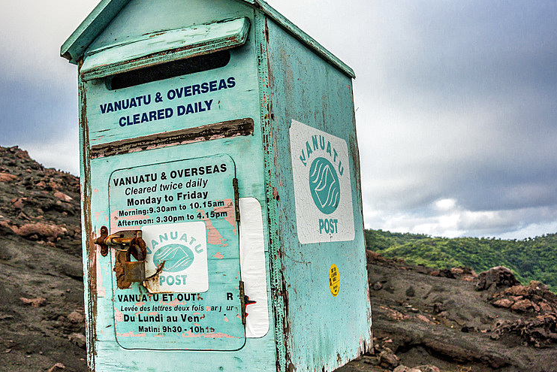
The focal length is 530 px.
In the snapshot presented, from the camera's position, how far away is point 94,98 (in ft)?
8.49

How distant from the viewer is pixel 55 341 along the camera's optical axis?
5390 mm

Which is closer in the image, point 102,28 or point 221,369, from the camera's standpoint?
point 221,369

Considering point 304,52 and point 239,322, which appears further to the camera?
point 304,52

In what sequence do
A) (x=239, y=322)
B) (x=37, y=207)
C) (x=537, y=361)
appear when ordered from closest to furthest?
(x=239, y=322), (x=537, y=361), (x=37, y=207)

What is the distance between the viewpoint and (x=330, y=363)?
2542 millimetres

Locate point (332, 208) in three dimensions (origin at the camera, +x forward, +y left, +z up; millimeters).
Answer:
(2780, -283, -119)

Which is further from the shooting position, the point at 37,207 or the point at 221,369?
the point at 37,207

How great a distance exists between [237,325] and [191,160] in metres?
0.74

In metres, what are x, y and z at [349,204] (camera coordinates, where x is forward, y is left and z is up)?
(3.06, -0.41, -0.11)

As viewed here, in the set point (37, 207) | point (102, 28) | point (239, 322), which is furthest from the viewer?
point (37, 207)

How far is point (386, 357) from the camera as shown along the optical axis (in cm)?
685

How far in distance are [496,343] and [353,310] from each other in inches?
227

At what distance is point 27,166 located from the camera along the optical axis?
14781 mm

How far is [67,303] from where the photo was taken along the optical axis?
21.1 feet

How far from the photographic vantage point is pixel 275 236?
2.11m

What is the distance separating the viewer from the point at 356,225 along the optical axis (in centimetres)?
315

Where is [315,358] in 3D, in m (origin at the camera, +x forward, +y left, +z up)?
(2.38, -0.17, -0.78)

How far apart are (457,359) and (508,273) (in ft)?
9.75

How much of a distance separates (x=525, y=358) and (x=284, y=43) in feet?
21.5

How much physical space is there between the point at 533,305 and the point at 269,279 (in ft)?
25.9

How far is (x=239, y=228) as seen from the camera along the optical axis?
2.17 meters

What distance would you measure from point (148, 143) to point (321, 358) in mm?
1280
